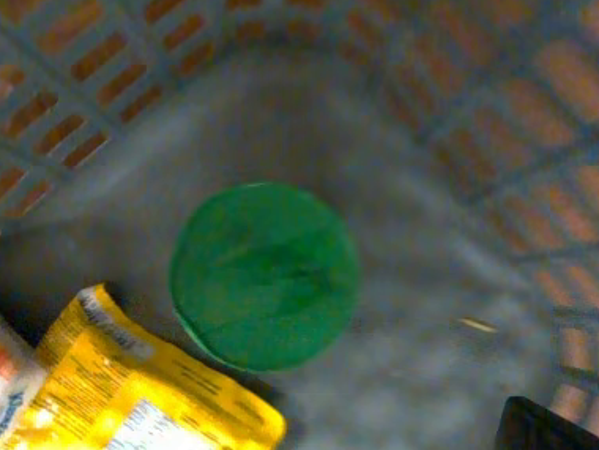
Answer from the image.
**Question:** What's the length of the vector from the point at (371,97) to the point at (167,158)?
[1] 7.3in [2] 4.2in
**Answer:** 2

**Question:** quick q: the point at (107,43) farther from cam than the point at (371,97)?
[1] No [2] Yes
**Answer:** 1

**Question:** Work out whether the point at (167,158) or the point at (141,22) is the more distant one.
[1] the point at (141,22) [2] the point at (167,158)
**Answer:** 2

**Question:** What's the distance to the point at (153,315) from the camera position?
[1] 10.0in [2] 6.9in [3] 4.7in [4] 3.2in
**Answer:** 1

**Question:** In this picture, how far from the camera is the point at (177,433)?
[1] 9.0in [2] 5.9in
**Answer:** 1

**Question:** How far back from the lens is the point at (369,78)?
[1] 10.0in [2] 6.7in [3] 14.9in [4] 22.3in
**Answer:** 1

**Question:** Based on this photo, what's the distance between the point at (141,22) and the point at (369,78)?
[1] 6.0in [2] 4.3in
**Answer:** 2

